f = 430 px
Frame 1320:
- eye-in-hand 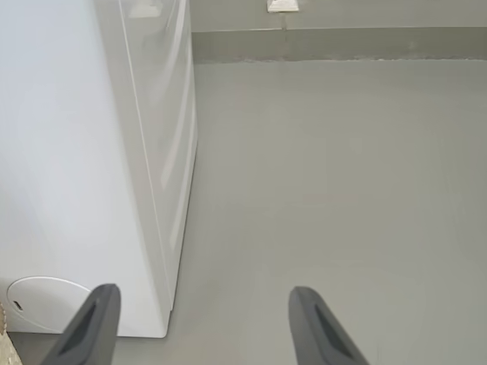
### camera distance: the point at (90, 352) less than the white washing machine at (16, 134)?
yep

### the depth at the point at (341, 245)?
23.1 inches

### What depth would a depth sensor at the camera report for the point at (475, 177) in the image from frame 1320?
27.2 inches

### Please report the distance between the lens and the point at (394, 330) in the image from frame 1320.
19.4 inches

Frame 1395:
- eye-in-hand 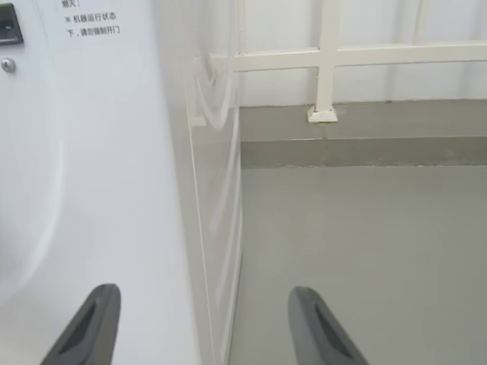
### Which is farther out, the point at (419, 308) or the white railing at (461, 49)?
the white railing at (461, 49)

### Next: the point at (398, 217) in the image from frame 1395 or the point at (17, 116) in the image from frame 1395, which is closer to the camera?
the point at (17, 116) in the image from frame 1395

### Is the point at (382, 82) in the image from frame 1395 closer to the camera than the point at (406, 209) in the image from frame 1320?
nope

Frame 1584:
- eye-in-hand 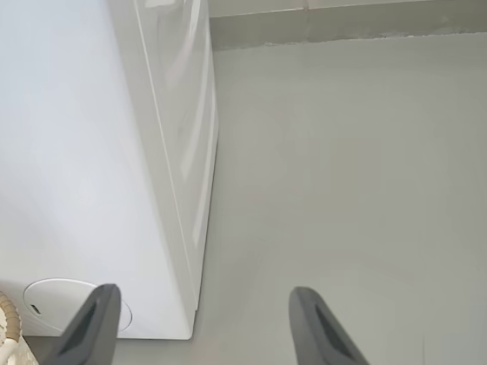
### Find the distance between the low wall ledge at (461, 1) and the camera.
34.7 inches

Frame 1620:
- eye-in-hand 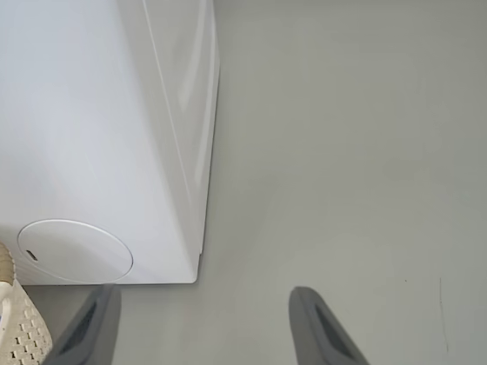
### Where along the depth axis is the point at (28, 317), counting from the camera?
13.0 inches

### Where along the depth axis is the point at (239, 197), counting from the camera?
20.3 inches

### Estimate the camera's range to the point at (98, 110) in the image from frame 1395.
9.5 inches

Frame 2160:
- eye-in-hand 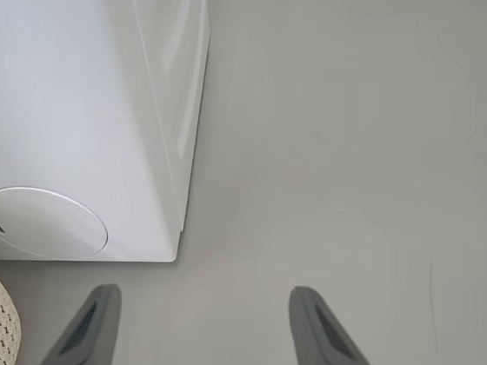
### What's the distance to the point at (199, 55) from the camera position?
21.3 inches

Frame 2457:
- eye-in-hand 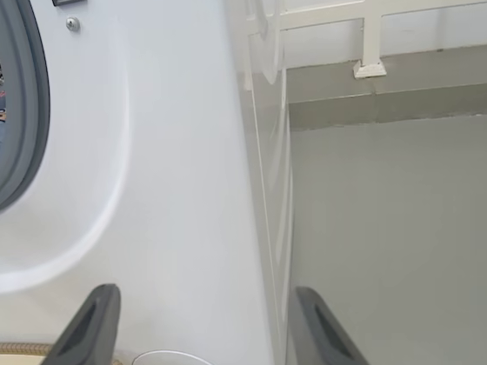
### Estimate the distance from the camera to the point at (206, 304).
14.5 inches

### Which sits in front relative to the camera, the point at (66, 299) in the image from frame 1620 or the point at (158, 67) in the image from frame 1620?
the point at (158, 67) in the image from frame 1620

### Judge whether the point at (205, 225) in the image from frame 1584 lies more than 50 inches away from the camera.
nope

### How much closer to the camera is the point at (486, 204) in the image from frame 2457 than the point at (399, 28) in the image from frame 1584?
7.3 inches

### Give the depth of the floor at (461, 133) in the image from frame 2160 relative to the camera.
20.3 inches

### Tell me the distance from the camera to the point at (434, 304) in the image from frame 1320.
20.4 inches

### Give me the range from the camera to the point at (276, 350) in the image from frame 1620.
15.2 inches

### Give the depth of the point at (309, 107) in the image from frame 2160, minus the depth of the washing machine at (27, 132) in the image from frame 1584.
11.9 inches

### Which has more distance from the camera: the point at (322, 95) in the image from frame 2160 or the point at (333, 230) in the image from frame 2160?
the point at (322, 95) in the image from frame 2160

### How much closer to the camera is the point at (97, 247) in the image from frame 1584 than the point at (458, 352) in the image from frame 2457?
7.4 inches

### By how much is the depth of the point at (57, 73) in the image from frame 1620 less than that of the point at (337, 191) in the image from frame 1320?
16.7 inches

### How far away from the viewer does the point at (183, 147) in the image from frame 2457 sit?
11.1 inches

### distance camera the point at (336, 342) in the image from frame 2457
3.2 inches

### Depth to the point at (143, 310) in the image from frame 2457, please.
15.1 inches

